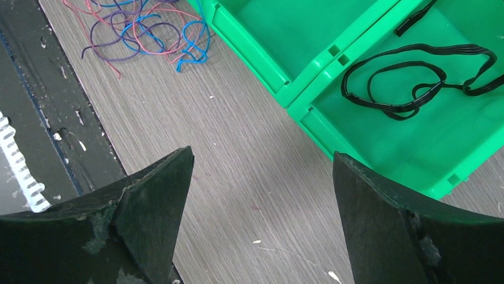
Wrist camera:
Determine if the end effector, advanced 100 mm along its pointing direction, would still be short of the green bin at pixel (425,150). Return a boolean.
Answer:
false
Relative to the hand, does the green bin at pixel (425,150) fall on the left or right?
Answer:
right
